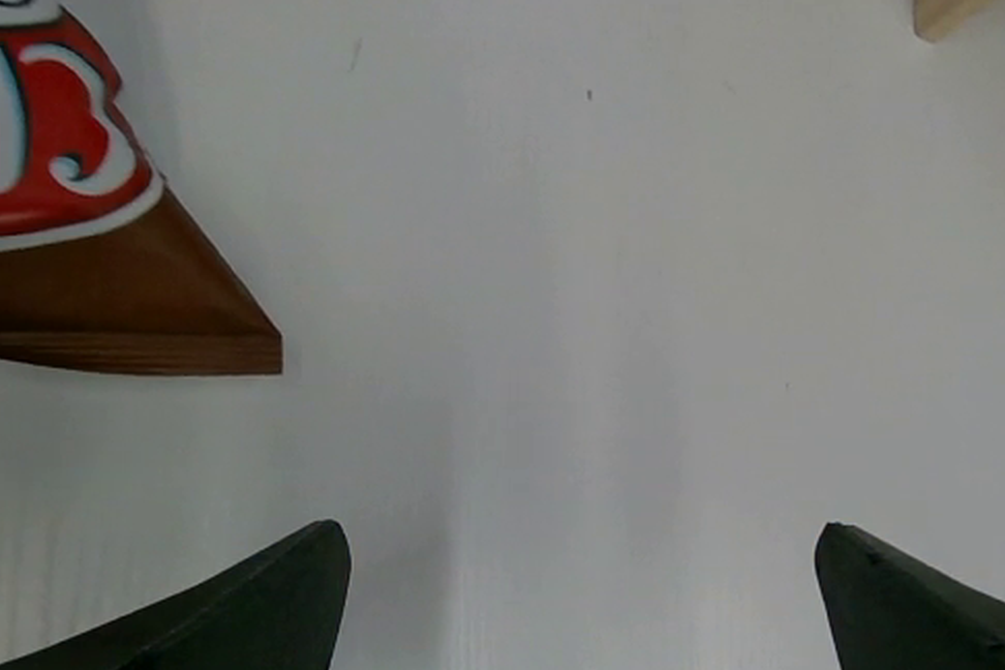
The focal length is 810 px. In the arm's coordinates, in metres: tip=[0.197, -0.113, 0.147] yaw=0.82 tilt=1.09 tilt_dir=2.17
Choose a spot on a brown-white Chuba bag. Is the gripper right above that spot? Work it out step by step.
Brown-white Chuba bag: at (73, 263)
Going straight down, the gripper lands at: (423, 563)
Gap right in the image ≈ -0.104 m
Gap up in the image ≈ 0.071 m
Image right, in the arm's axes = (cos(yaw), sin(yaw)) = (cos(0.82), sin(0.82)) = (0.682, 0.731)
Image up, in the arm's axes = (-sin(yaw), cos(yaw)) = (-0.731, 0.682)
Move = gap right × image right + gap up × image up = -0.104 × (0.682, 0.731) + 0.071 × (-0.731, 0.682) = (-0.123, -0.028) m
New position = tip + move = (0.197, -0.113) + (-0.123, -0.028) = (0.074, -0.141) m
Distance to move = √((-0.123)² + (-0.028)²) = 0.126 m
Lined up (within 0.02 m)? 0.126 ≥ 0.02, so no
